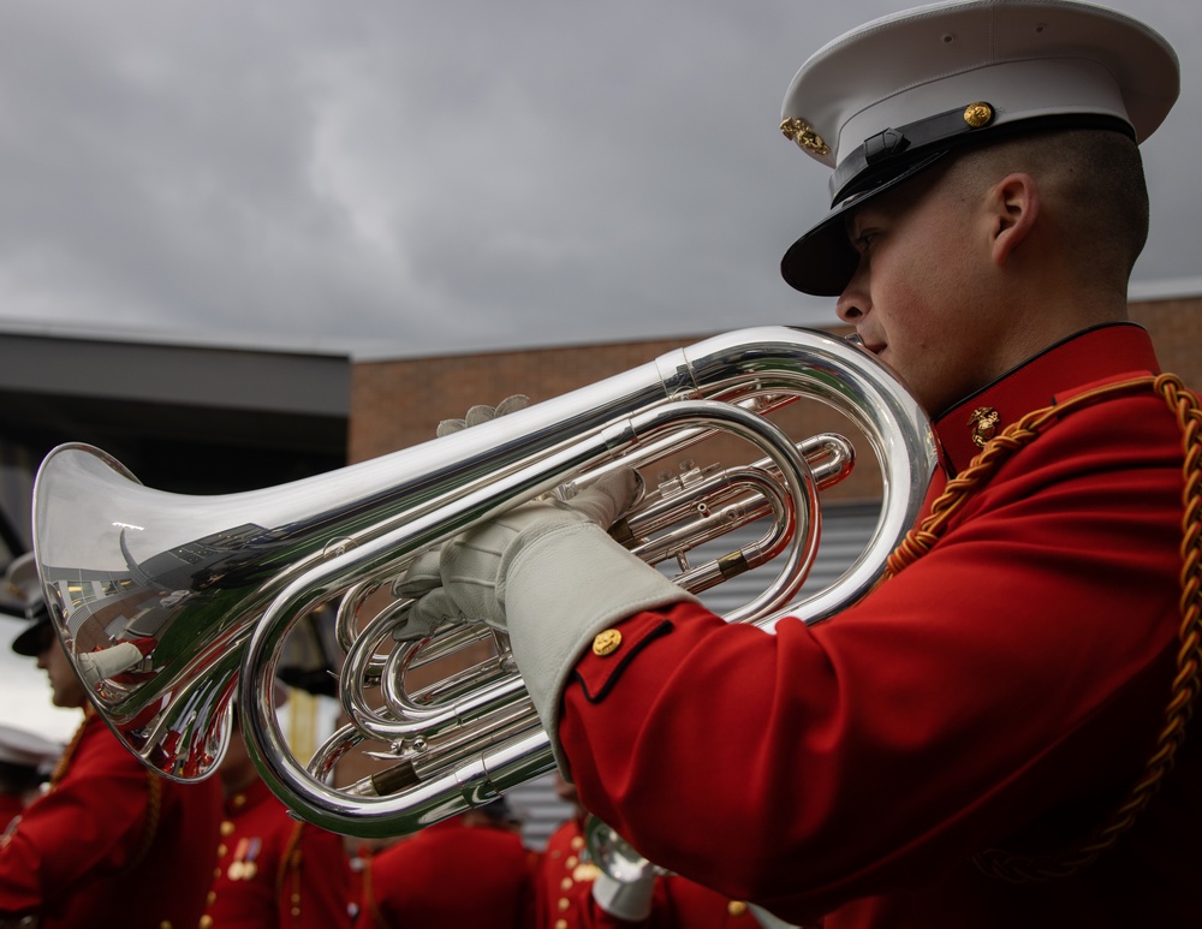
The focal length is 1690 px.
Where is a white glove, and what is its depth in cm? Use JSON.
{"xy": [545, 583], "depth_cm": 102.4}
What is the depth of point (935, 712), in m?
0.90
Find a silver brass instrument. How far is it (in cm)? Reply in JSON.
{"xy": [366, 529], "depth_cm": 119.8}
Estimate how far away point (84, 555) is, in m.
1.27
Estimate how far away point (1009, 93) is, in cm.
113.8
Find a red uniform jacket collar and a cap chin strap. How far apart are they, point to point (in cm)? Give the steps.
Red uniform jacket collar: at (1046, 385), depth ≈ 108.1 cm
Cap chin strap: at (940, 141), depth ≈ 113.0 cm
Gap in the image plane ≈ 17.5 cm
Depth gap = 113.0 - 108.1 = 4.9 cm
Straight-line distance = √(gap in the image plane² + depth gap²) = √(17.5² + 4.9²) = 18.2 cm
